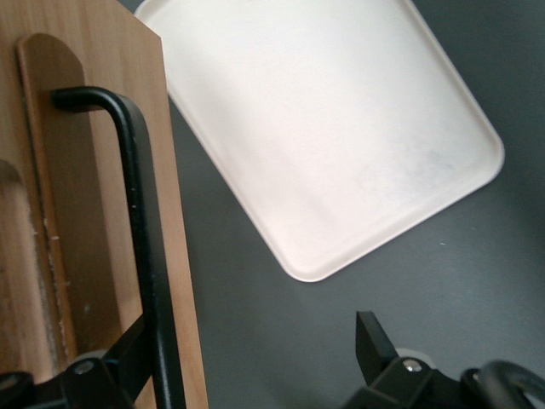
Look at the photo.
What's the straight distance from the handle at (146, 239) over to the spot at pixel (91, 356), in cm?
4.3 centimeters

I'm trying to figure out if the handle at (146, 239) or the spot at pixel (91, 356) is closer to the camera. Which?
the spot at pixel (91, 356)

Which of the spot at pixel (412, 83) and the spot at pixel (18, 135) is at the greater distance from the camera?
the spot at pixel (412, 83)

